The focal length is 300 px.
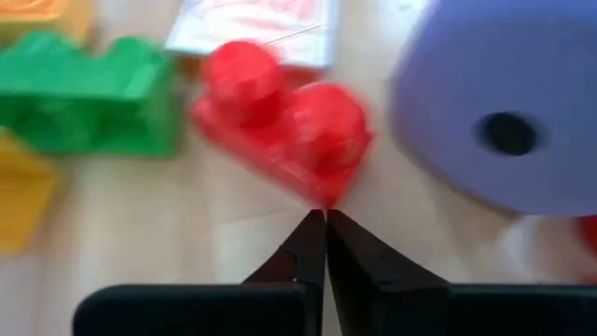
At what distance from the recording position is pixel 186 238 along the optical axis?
10.8 cm

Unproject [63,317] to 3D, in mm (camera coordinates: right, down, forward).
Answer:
(-74, 46, 94)

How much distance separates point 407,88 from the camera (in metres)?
0.11

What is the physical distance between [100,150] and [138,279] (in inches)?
2.06

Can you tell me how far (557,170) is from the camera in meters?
0.09

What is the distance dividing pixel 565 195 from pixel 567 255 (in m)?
0.04

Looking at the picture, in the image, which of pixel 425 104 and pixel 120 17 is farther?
pixel 120 17

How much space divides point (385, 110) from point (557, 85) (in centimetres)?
7.1

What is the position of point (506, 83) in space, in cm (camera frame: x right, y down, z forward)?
(5.6, -2.4, 8.1)

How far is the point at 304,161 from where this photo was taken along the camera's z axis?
0.10m

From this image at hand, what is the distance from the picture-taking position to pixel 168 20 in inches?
6.07

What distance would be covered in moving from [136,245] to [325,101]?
0.267 ft

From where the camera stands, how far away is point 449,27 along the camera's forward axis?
83 mm

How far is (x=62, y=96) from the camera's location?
9.5 centimetres

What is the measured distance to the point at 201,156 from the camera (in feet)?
0.40

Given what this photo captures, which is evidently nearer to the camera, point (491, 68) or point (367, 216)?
point (491, 68)

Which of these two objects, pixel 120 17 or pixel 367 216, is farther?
pixel 120 17
